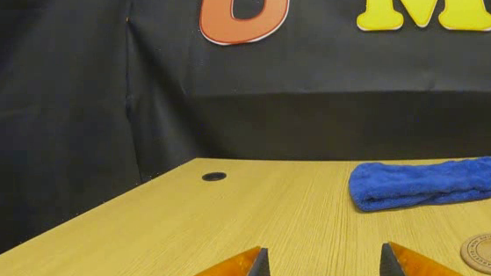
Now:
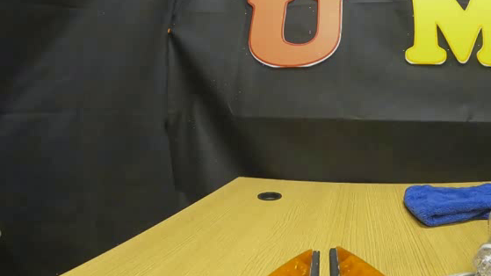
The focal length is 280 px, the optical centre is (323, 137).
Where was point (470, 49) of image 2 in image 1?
[430, 12]
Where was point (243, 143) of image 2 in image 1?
[201, 124]
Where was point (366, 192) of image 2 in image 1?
[316, 171]
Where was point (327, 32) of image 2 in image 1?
[275, 5]
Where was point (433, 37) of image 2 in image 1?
[387, 1]
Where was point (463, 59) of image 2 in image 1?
[422, 23]
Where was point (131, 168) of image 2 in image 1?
[96, 155]
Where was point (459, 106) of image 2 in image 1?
[419, 75]
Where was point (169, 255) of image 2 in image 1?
[96, 233]
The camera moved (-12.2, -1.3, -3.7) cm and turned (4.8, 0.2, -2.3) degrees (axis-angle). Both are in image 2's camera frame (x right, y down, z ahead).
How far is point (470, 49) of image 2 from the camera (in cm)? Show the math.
In image 1: (430, 12)
Lens distortion: too large to triangulate
Depth by eye ≈ 63.6 cm
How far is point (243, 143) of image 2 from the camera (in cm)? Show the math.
In image 1: (201, 124)
Lens distortion: too large to triangulate
Depth by eye ≈ 76.1 cm
